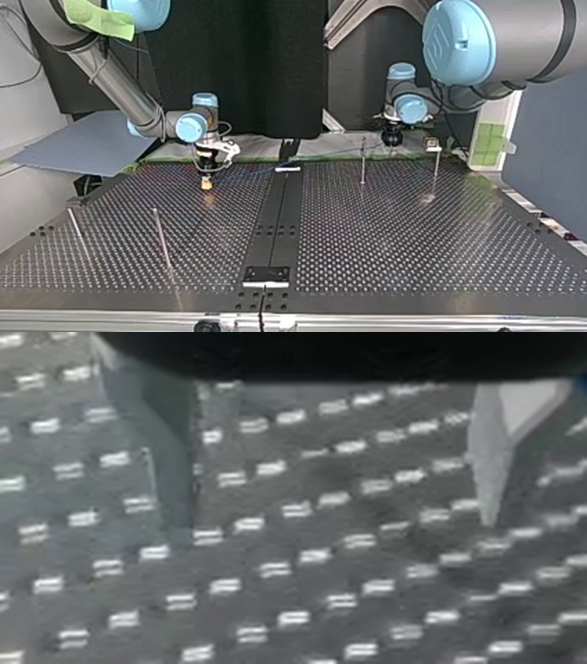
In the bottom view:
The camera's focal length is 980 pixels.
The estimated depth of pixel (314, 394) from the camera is 29 centimetres.
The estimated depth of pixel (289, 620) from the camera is 25 centimetres.
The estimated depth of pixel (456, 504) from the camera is 29 centimetres.
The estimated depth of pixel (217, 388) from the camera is 28 centimetres.
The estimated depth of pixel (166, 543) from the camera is 25 centimetres.
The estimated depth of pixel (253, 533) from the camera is 26 centimetres.
